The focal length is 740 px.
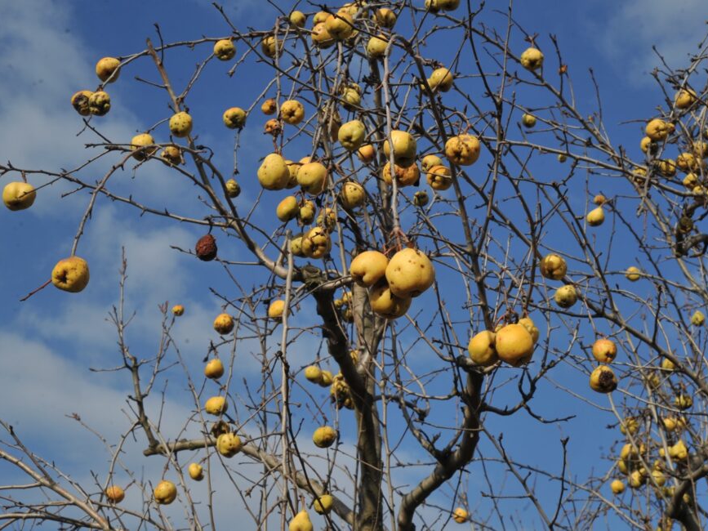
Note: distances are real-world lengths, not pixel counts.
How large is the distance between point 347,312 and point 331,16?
213 cm

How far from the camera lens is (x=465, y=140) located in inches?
122

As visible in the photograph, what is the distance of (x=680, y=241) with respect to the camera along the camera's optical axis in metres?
6.23

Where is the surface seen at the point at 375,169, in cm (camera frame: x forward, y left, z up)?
(377, -11, 49)

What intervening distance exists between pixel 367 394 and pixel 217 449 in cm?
94

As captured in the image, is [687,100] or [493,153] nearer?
[493,153]

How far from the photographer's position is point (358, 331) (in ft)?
14.3

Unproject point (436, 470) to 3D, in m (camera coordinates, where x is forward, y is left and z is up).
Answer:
(4.21, -0.47, -1.17)

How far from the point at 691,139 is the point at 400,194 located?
2.76m

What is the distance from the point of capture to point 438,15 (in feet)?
13.2

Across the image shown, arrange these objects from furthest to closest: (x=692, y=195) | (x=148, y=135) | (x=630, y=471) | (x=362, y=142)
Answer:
(x=630, y=471) > (x=692, y=195) > (x=148, y=135) > (x=362, y=142)

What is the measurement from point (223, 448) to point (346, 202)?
2101 millimetres

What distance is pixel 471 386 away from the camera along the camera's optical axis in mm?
3549

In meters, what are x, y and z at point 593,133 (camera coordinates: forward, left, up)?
(6.14, -1.99, 1.10)

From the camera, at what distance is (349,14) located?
4.13 m

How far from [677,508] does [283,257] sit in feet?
10.6

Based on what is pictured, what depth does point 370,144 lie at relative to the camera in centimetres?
362

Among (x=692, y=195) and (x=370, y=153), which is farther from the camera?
(x=692, y=195)

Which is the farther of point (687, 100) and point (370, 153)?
point (687, 100)

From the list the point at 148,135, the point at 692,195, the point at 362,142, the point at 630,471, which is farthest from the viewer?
the point at 630,471

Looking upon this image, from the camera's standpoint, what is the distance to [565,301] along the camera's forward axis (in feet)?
17.1

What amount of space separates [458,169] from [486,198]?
20cm

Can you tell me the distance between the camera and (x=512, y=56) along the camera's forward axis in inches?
221
